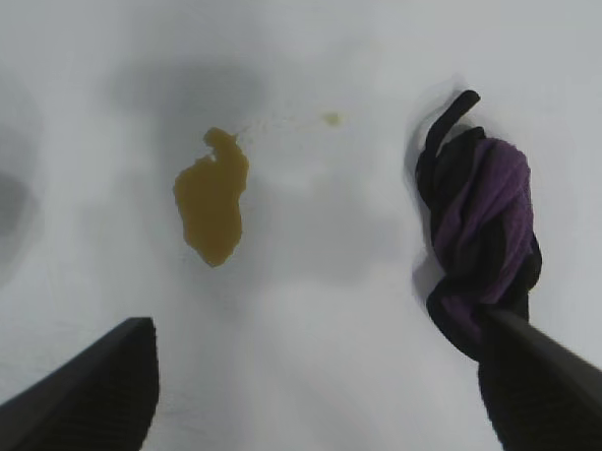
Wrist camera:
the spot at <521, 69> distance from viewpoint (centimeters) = 25.5
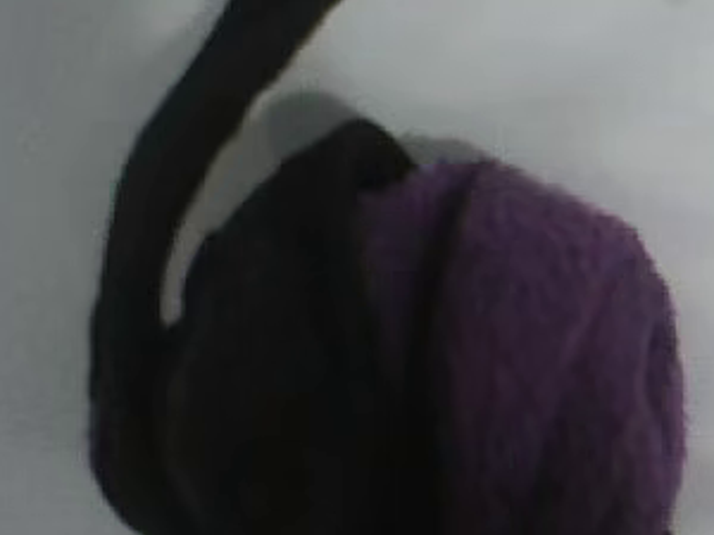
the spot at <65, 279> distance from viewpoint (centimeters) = 12.7
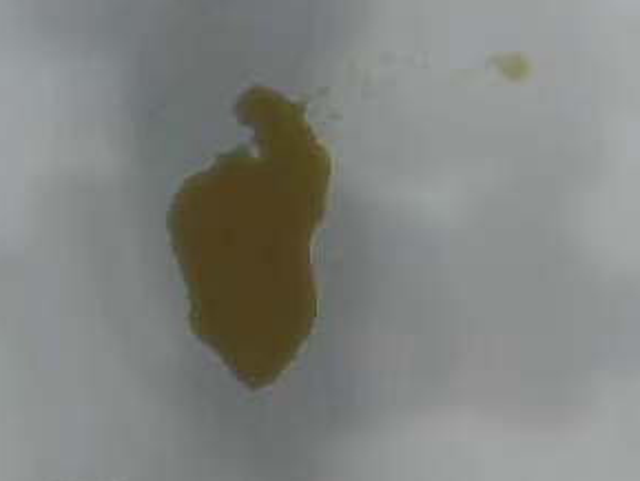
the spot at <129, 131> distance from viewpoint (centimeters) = 31.8
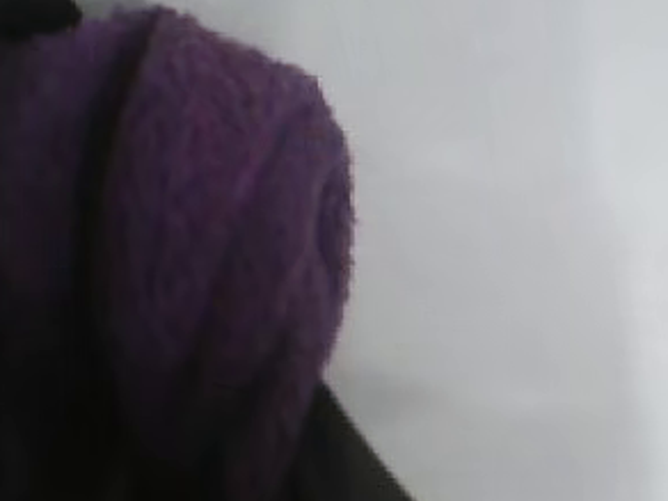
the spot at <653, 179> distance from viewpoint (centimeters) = 13.1
